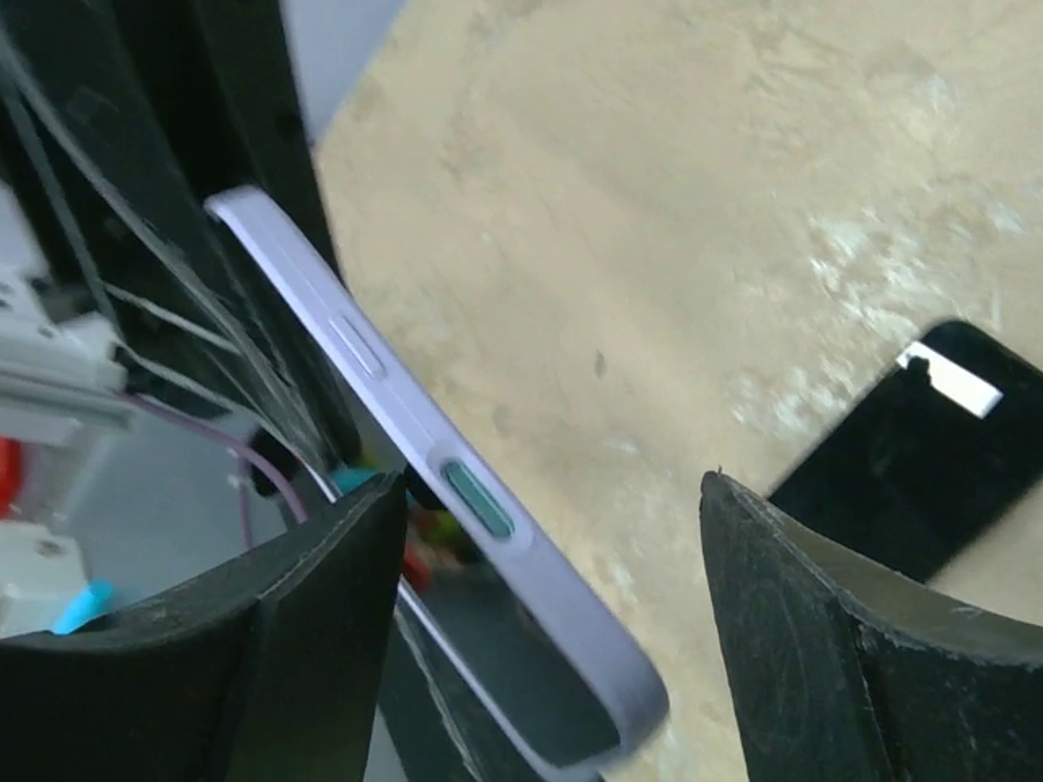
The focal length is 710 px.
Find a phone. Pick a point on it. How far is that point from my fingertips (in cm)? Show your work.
Where the fingertips would meet: pixel (549, 526), depth ≈ 14.8 cm
Phone: pixel (965, 422), depth ≈ 27.4 cm
Ahead = object depth − fingertip depth = 27.4 − 14.8 = 12.6 cm
Right of the fingertips ≈ 16.0 cm
Down from the fingertips ≈ -1.8 cm
Distance = √(ahead² + right² + down²) = √(12.6² + 16.0² + (-1.8)²) = 20.4 cm
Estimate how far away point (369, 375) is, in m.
0.141
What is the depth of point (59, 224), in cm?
18.2
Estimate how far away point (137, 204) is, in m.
0.157
